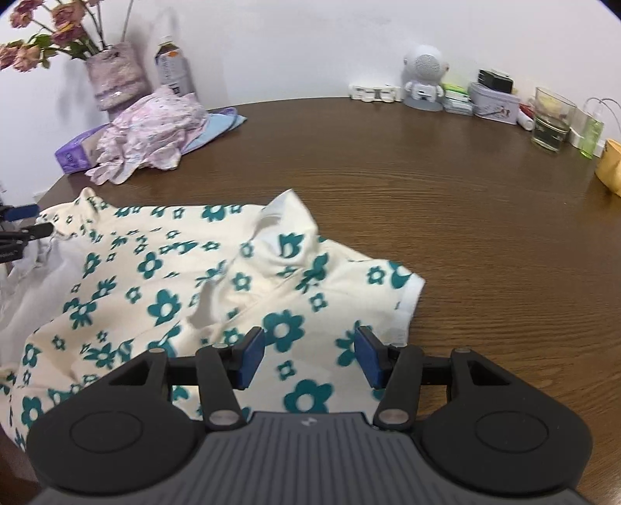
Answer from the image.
(1) At what distance from the camera does the point at [343, 296] appear?
Solution: 0.193 m
(2) the depth at the point at [355, 44]?
Solution: 0.462 m
(3) The point at [355, 44] is how far from the point at [343, 296]?
Solution: 0.542 m
